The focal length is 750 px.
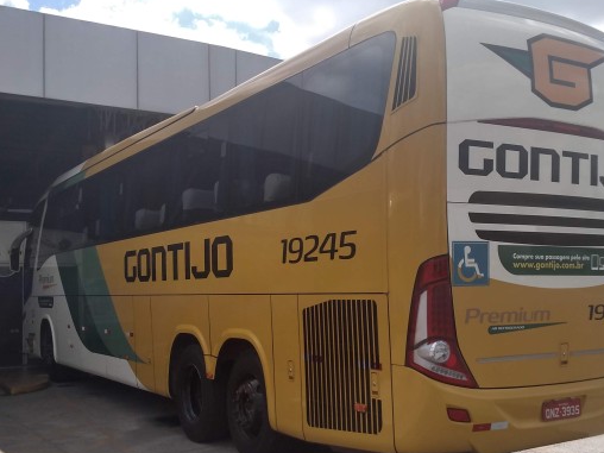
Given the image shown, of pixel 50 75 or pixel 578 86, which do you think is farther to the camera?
pixel 50 75

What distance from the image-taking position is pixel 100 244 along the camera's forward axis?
434 inches

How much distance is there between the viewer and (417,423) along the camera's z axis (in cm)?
506

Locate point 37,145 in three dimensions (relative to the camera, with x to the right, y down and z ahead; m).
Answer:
(-6.30, -1.92, 18.13)

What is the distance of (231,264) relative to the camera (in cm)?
744

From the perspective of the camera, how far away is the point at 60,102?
1410 centimetres

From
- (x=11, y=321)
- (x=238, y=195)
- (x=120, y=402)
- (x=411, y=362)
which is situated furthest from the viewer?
(x=11, y=321)

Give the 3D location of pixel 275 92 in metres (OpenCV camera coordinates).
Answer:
(-0.25, -1.27, 7.11)

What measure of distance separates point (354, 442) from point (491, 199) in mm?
2087

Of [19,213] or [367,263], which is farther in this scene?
[19,213]

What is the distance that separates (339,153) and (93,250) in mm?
6328

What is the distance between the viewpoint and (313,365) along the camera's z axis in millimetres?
6039

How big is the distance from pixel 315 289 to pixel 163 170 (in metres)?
3.82

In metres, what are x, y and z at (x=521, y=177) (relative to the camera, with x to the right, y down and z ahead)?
(1.62, -0.36, 5.45)

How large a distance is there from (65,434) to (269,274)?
13.2 feet

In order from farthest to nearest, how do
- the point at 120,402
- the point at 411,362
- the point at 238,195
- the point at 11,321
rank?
the point at 11,321 > the point at 120,402 > the point at 238,195 > the point at 411,362

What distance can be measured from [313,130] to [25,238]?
10.7 meters

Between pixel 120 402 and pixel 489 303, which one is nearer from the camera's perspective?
pixel 489 303

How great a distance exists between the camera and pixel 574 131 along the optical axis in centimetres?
572

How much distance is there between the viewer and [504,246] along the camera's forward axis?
5.33 m

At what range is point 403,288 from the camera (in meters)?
5.23

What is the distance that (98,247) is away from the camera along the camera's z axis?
11091 mm

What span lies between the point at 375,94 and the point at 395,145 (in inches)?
21.5
